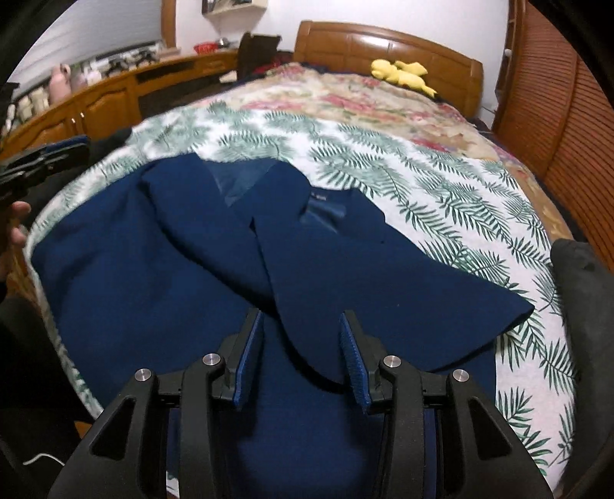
In camera coordinates, the point at (x=230, y=316) has a depth of 139 mm.
The point at (x=166, y=135) sits 464 mm from the camera.
Comparing how far the point at (x=271, y=211) and the point at (x=431, y=107) are from the camera, the nearer is the point at (x=271, y=211).
Going straight from the point at (x=158, y=346) to the point at (x=166, y=135) covers 552 mm.
From the camera's viewpoint, the closer of the point at (x=414, y=234) and the point at (x=374, y=407) is the point at (x=374, y=407).
The camera sees the point at (x=158, y=346) at a depth of 117 mm.
distance from the point at (x=271, y=211) to the point at (x=414, y=234) is roughly 177 mm
